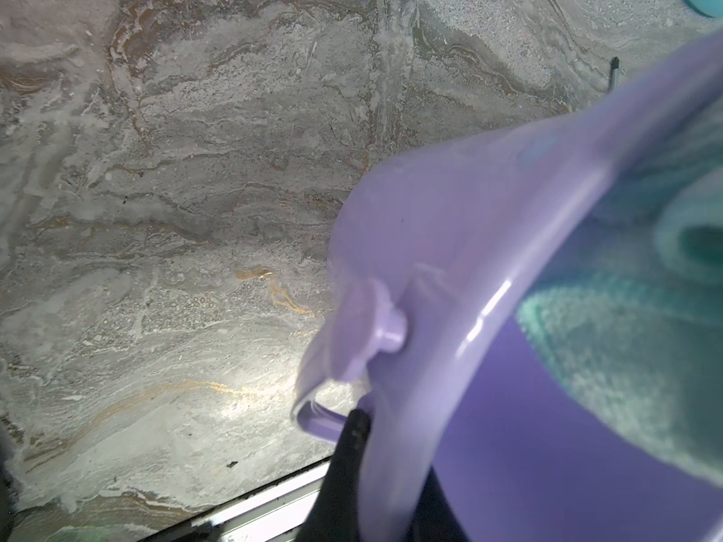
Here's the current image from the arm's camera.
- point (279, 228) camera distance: 25.2 centimeters
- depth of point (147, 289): 23.8 centimeters
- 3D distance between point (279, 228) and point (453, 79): 20.7 centimeters
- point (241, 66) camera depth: 23.9 centimeters
